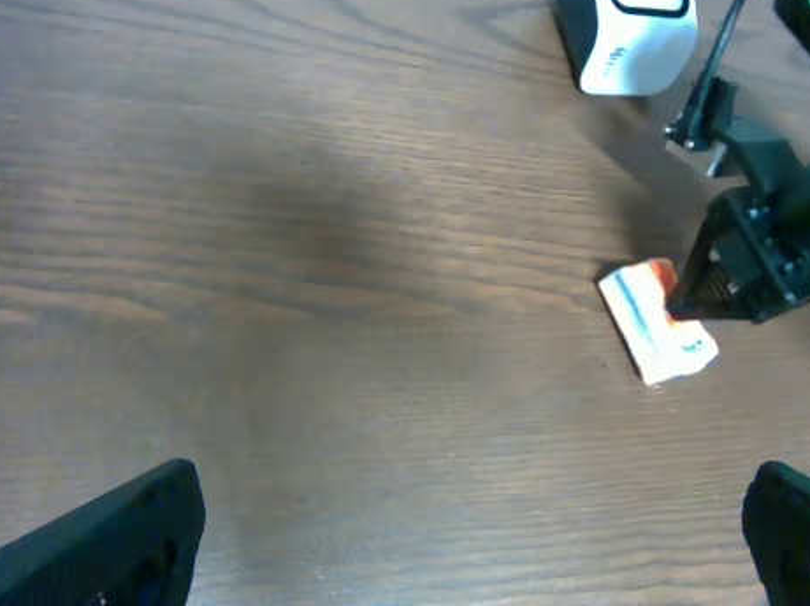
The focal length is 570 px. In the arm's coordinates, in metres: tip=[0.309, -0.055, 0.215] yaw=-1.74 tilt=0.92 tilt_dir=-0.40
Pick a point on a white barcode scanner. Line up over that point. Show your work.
White barcode scanner: pixel (622, 11)
Going straight down, the gripper lands at: (340, 530)
Gap right in the image: about 0.152 m
Gap up in the image: about 0.341 m
Image right, in the arm's axes = (cos(yaw), sin(yaw)) = (cos(-1.74), sin(-1.74)) = (-0.168, -0.986)
Image up, in the arm's axes = (-sin(yaw), cos(yaw)) = (0.986, -0.168)
Move = gap right * image right + gap up * image up = 0.152 * (-0.168, -0.986) + 0.341 * (0.986, -0.168) = (0.311, -0.207) m
Target = tip + move = (0.309, -0.055) + (0.311, -0.207) = (0.620, -0.262) m
Distance to move = sqrt(0.311^2 + (-0.207)^2) = 0.374 m
Lined up before the move (within 0.02 m)? 0.374 >= 0.02, so no
